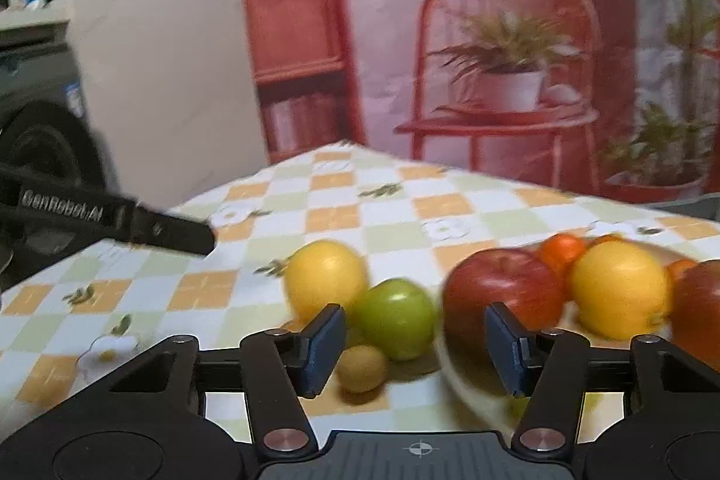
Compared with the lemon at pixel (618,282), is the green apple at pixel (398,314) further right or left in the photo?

left

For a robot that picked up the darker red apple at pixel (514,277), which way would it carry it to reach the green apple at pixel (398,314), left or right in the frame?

left

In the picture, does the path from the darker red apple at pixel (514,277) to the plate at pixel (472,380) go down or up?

down

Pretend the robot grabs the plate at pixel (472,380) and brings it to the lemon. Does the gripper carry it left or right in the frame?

right

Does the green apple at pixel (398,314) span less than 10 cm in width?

yes

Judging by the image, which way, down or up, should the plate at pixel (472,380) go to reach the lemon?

up

